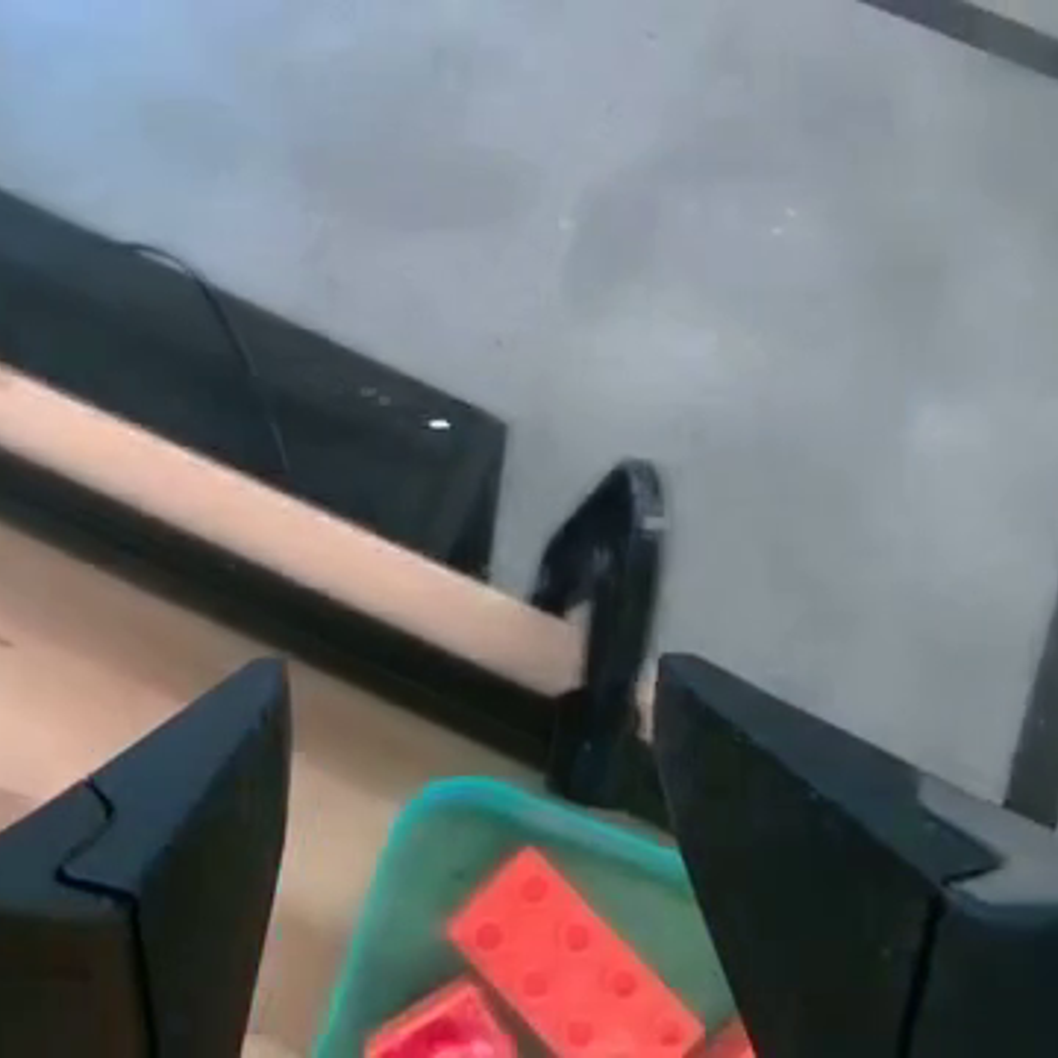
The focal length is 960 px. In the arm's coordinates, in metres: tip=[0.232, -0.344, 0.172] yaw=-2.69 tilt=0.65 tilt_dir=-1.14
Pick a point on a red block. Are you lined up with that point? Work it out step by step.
Red block: pixel (601, 1009)
Where the gripper would land if lowered straight down: (421, 769)
Gap right in the image: about 0.045 m
Gap up in the image: about -0.061 m
Image right, in the arm's axes = (cos(yaw), sin(yaw)) = (cos(-2.69), sin(-2.69)) = (-0.900, -0.436)
Image up, in the arm's axes = (-sin(yaw), cos(yaw)) = (0.436, -0.900)
Move = gap right * image right + gap up * image up = 0.045 * (-0.900, -0.436) + (-0.061) * (0.436, -0.900) = (-0.067, 0.035) m
Goal = tip + move = (0.232, -0.344) + (-0.067, 0.035) = (0.165, -0.309) m
Length of the move = sqrt((-0.067)^2 + 0.035^2) = 0.076 m
Lined up (within 0.02 m)? 0.076 >= 0.02, so no
